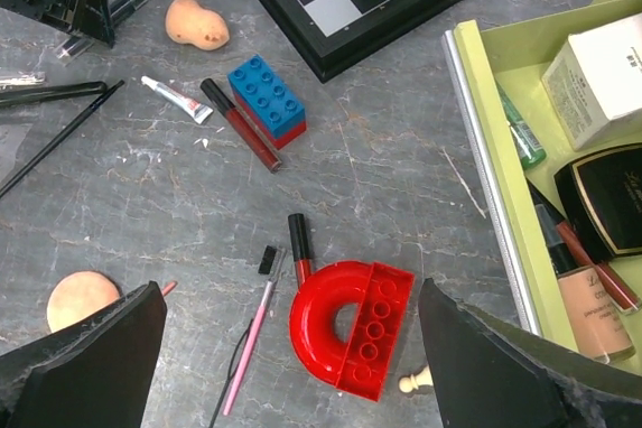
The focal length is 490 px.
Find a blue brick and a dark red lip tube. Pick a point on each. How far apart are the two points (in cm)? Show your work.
Blue brick: at (260, 86), depth ~ 38.7 cm
Dark red lip tube: at (303, 254), depth ~ 37.9 cm
Gap in the image plane ~ 13.8 cm
Depth gap = 38.7 - 37.9 = 0.8 cm
Total distance = sqrt(gap in the image plane**2 + depth gap**2) = sqrt(13.8**2 + 0.8**2) = 13.8 cm
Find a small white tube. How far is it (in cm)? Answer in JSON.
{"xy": [184, 102], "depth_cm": 42.1}
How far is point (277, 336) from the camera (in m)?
0.376
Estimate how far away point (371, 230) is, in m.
0.392
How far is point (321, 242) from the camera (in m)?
0.392
